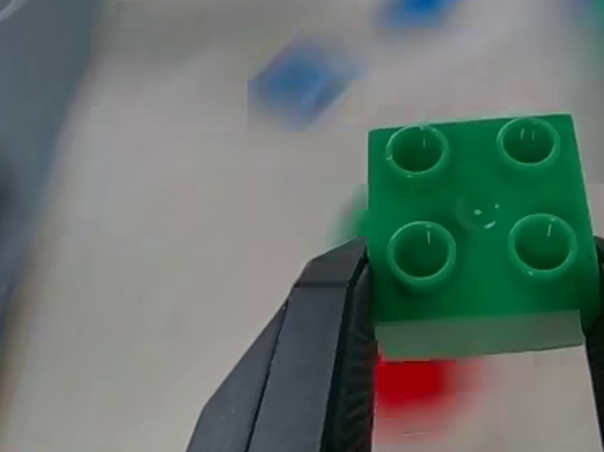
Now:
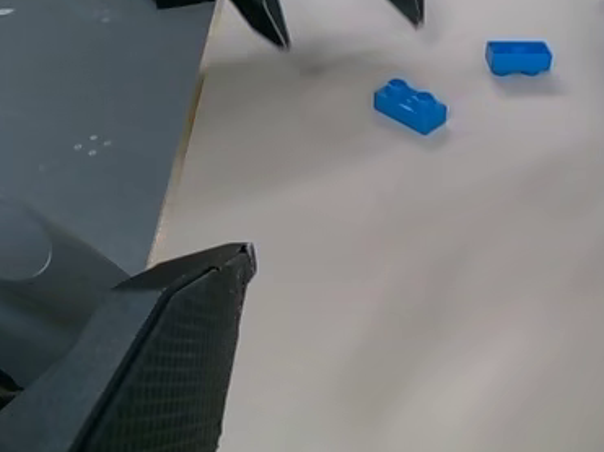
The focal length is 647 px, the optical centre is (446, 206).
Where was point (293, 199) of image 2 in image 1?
[139, 248]
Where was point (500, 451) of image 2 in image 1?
out of view
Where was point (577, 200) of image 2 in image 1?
hidden
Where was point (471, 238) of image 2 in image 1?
hidden
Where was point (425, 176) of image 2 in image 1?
[282, 192]
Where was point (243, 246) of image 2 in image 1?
on the gripper
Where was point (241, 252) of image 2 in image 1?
on the gripper
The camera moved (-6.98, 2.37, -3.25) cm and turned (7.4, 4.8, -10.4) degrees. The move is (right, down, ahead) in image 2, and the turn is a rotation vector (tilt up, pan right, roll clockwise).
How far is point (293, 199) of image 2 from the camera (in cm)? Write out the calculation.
Same point in image 1: (139, 248)
Lens distortion: small
Corrected for the turn = (139, 248) rotated by (-7.4, -4.8, 10.4) degrees = (55, 272)
Parallax in x = 55 - 293 = -238 px
Pixels from centre = 55 - 446 = -391 px
Depth = (focal length * move right - pixels from centre * move ahead) / parallax = (647 * (-6.98) - (-391) * (-3.25)) / (-238) = (-4516.06 - 1270.75) / (-238) = -5786.81 / (-238) = 24.3 cm
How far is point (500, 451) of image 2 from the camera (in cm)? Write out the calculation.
Same point in image 1: out of view, so can't triangulate
Estimated depth: about 16.9 cm
